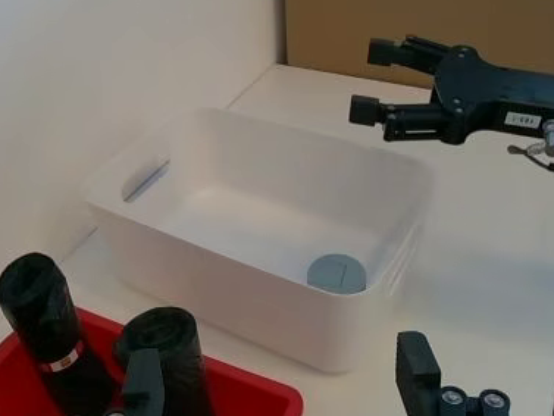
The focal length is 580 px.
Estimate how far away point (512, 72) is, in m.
0.390
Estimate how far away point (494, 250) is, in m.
0.609
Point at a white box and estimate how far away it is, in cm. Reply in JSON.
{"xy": [218, 210], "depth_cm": 68.4}
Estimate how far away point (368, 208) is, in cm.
61.0
